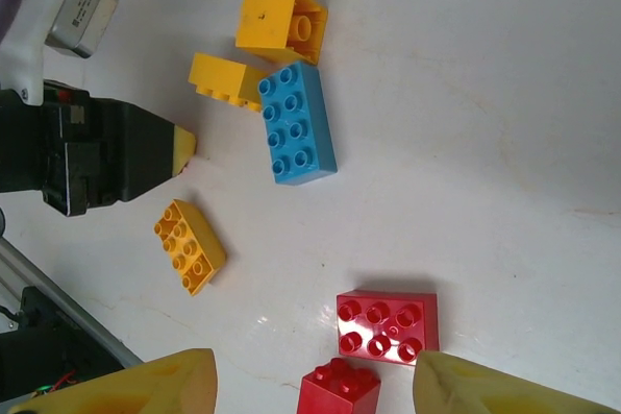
**If we drive the gripper forward 0.35m, do the fingertips go past the point where they'd be even with the blue brick @ <292, 93>?**
Yep.

**When the yellow lego @ <282, 22> is moved to the red lego @ <338, 394>, is the motion up or down in the image?**
down

**For the blue brick @ <292, 93> to reach the location of the yellow lego @ <282, 22>, what distances along the camera's left/right, up/down and forward/back are needed? (Unit: m) A rough figure will do. Use signs: + is right and up and forward.**
[+0.00, +0.03, -0.01]

**What lateral direction should the gripper take to approach the red lego @ <338, 394>?**
right

